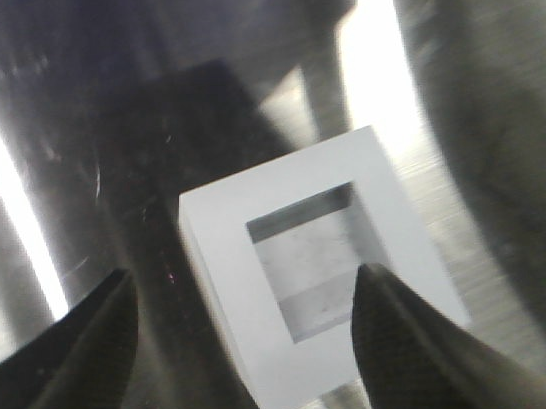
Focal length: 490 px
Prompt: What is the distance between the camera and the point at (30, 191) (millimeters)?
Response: 258

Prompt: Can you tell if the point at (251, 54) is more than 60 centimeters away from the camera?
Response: no

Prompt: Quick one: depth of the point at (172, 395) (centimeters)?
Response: 25

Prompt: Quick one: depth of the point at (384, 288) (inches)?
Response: 4

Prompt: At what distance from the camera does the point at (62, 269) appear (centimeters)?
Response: 25

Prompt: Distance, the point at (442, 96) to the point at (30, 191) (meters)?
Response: 0.25

